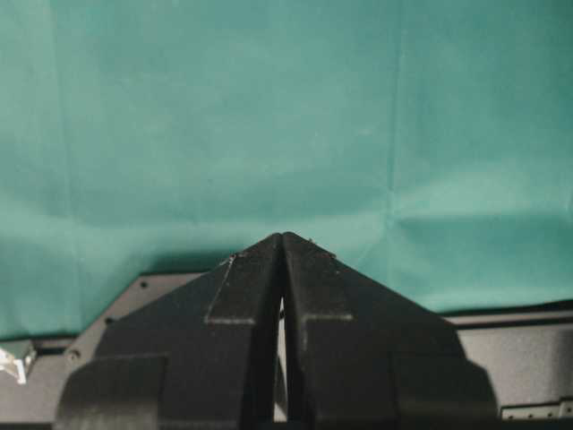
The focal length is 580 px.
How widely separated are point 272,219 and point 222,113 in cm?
8.2

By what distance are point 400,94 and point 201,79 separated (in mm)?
132

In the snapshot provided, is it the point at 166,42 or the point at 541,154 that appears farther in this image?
the point at 541,154

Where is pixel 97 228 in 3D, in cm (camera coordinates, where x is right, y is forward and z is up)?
(-12.7, 39.5, -0.4)

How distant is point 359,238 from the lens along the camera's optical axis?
0.422 metres

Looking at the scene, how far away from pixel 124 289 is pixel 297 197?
0.139m

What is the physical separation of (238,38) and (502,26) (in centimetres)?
17.5

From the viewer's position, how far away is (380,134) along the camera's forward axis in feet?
1.304

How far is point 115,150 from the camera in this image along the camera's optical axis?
1.243 ft

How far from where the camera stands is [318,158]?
39.8 cm

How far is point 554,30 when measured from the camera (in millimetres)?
389

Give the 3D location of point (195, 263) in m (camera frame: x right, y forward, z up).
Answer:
(-0.062, 0.412, -0.029)

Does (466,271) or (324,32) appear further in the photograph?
(466,271)

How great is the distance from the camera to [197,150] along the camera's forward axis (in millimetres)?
386

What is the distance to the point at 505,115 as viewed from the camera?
40.4 cm

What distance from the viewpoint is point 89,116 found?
1.213 feet

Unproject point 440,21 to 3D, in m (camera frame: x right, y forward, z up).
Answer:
(0.102, 0.377, 0.131)

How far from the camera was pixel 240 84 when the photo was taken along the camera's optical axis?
37.5 cm

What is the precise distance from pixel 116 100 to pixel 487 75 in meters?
0.246

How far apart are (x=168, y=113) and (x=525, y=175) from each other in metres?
0.257
